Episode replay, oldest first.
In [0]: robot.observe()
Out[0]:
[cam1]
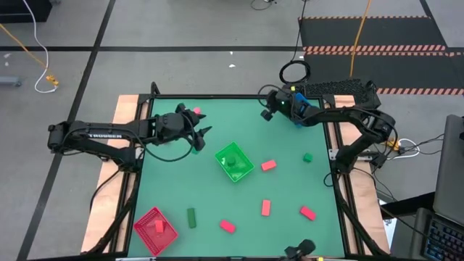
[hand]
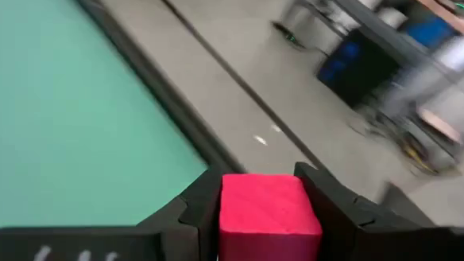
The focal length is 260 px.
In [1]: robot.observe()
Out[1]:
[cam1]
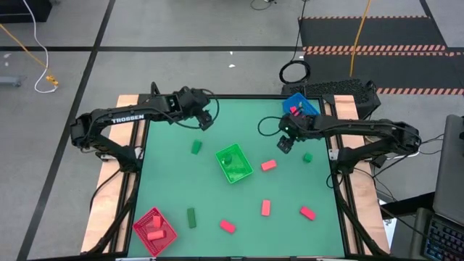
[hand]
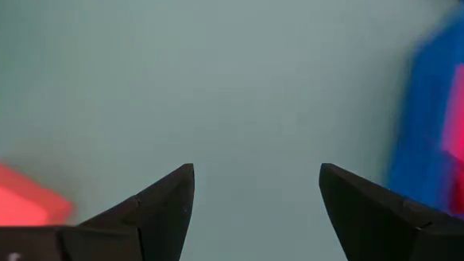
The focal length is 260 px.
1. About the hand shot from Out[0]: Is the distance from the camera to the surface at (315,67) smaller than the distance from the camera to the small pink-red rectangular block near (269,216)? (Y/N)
N
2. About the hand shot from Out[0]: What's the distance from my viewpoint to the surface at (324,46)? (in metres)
approximately 2.66 m
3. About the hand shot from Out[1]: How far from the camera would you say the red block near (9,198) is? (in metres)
approximately 0.14 m
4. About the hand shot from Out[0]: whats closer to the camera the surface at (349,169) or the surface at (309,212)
the surface at (309,212)
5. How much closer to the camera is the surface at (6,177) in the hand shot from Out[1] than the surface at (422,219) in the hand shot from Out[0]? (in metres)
1.51 m
